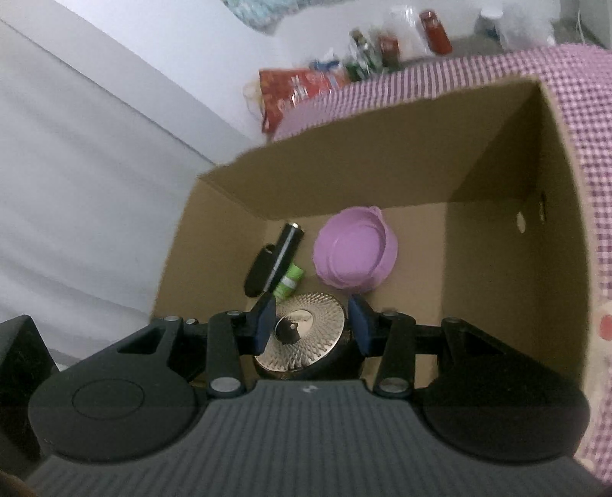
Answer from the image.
the spot at pixel (x=313, y=7) depth value (inches) ... 36.3
depth of the box at pixel (x=382, y=161) (inches) ... 8.0
farther target (the spot at pixel (x=172, y=76), the spot at pixel (x=450, y=148)) ... spot at pixel (x=172, y=76)
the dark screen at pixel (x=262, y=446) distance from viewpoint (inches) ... no dark screen in this image
